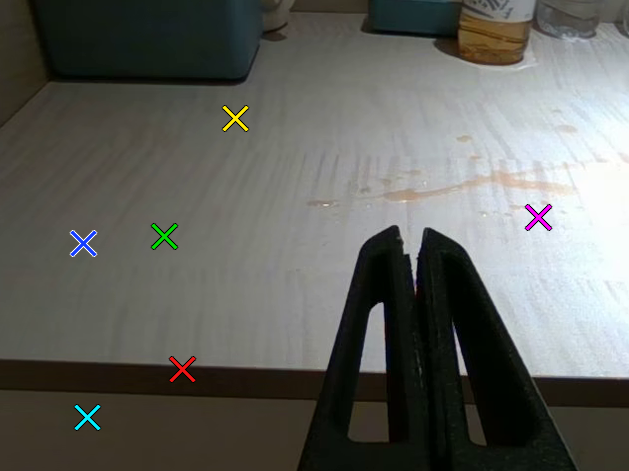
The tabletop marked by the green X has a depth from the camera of 34.4 cm.
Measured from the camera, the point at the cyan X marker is 29.1 cm away.
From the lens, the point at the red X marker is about 27.2 cm away.
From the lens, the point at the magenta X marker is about 35.3 cm away.
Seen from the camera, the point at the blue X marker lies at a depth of 34.1 cm.
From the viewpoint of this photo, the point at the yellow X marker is 45.2 cm away.
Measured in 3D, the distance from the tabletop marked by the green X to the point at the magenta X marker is 20.4 cm.
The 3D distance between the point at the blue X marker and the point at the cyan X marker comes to 9.4 cm.
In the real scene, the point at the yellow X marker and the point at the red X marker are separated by 22.6 cm, point to point.
